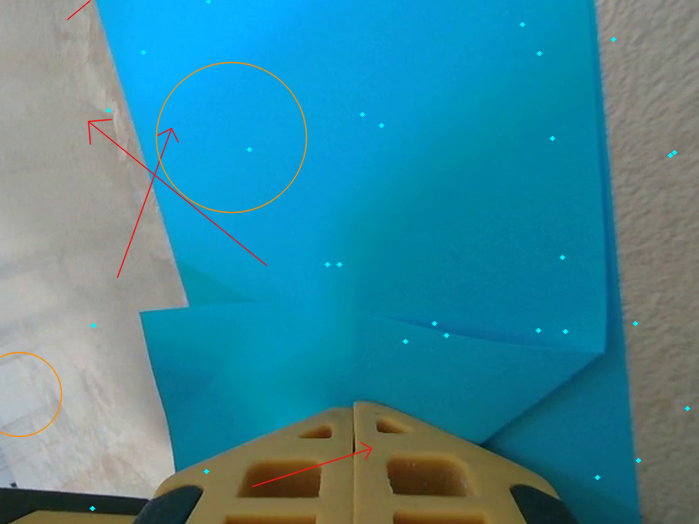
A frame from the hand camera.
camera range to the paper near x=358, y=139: 7 cm
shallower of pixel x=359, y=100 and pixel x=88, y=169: pixel x=359, y=100
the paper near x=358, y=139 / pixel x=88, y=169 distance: 10 cm
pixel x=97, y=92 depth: 13 cm
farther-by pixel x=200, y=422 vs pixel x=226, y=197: 4 cm
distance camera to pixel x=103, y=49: 12 cm
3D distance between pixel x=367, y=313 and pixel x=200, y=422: 8 cm
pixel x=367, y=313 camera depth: 9 cm
